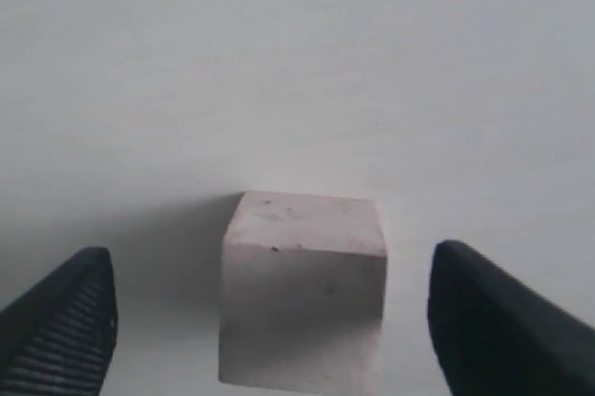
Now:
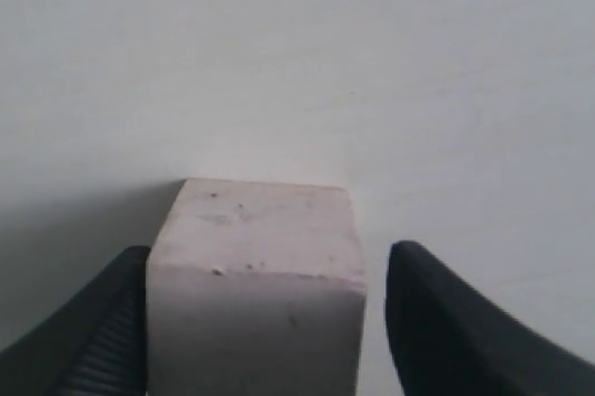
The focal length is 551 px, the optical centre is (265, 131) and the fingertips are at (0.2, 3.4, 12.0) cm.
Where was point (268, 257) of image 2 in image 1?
[312, 241]
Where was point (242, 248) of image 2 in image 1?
[292, 235]
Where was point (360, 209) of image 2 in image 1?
[384, 215]
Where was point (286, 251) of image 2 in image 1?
[326, 238]
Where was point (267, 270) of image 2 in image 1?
[313, 249]
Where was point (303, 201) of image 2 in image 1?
[338, 208]
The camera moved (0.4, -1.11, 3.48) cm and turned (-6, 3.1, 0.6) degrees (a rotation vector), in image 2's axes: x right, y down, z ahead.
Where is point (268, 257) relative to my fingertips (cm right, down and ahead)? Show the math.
In image 1: (312, 241)
Lens distortion: small
With the camera's turn undone = (312, 241) rotated by (6, -3.1, -0.6) degrees = (282, 181)
Parallax in y = 181 - 257 = -76 px
Pixels from centre = 181 - 131 = 50 px
Depth = (focal length * move down - pixels from centre * move ahead) / parallax = (551 * (-1.11) - 50 * 3.48) / (-76) = (-611.61 - 174) / (-76) = -785.61 / (-76) = 10.3 cm
Right of the camera = (x - centre x) * depth / focal length = (268 - 265) * 10.3 / 551 = 0.1 cm
Down from the camera = (y - centre y) * depth / focal length = (257 - 131) * 10.3 / 551 = 2.4 cm
From the fingertips = (right, down, depth) - fingertips = (0.1, 2.4, 10.3) - (0.2, 3.4, 12.0) = (-0.1, -1.0, -1.7) cm
Between the fingers? maybe
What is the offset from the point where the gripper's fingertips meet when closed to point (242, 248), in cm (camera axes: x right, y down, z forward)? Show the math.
In image 1: (292, 235)
Lens distortion: small
With the camera's turn undone = (292, 235) rotated by (6, -3.1, -0.6) degrees = (263, 176)
Parallax in y = 176 - 248 = -72 px
Pixels from centre = 176 - 131 = 45 px
Depth = (focal length * move down - pixels from centre * move ahead) / parallax = (551 * (-1.11) - 45 * 3.48) / (-72) = (-611.61 - 156.6) / (-72) = -768.21 / (-72) = 10.7 cm
Right of the camera = (x - centre x) * depth / focal length = (242 - 265) * 10.7 / 551 = -0.4 cm
Down from the camera = (y - centre y) * depth / focal length = (248 - 131) * 10.7 / 551 = 2.3 cm
From the fingertips = (right, down, depth) - fingertips = (-0.4, 2.3, 10.7) - (0.2, 3.4, 12.0) = (-0.6, -1.1, -1.3) cm
Between the fingers? maybe
